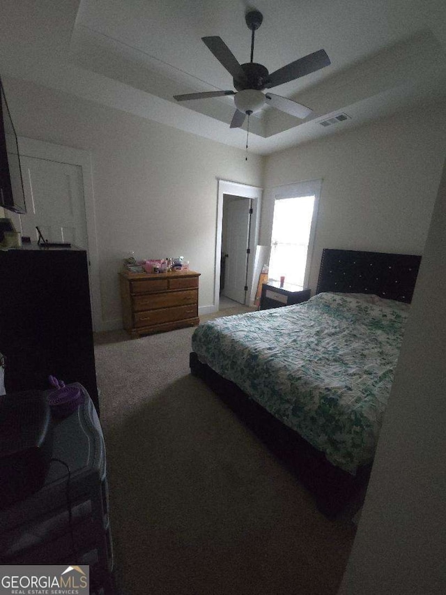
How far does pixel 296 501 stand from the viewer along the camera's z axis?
1336 millimetres

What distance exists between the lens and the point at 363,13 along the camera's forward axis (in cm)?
184

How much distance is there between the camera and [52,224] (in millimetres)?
2822

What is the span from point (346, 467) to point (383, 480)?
2.20 feet

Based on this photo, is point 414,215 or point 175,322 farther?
point 175,322

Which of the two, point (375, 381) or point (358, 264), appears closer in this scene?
point (375, 381)

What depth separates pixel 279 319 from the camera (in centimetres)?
246

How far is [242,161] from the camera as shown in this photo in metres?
4.11

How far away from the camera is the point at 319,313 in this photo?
8.98ft

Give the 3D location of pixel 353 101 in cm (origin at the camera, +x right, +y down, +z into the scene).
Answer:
(135, -202, 247)

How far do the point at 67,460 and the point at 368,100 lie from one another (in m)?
3.62

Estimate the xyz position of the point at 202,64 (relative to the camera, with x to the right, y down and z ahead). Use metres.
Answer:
(-0.21, -2.38, 2.45)

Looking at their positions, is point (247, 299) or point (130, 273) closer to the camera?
point (130, 273)

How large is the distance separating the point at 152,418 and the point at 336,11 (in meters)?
3.45

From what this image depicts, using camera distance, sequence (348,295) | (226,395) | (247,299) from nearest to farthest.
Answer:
(226,395), (348,295), (247,299)

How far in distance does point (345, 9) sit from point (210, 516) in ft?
11.5

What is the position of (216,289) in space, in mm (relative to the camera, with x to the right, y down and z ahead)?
(-122, -154, 4426)

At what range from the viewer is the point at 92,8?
6.13 feet

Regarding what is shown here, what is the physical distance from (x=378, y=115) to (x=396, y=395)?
343cm

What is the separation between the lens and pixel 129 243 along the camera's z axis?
336cm

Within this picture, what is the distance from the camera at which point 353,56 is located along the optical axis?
89.9 inches

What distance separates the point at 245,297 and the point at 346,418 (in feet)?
12.5

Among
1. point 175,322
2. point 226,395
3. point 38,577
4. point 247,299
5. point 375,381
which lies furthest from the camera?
point 247,299
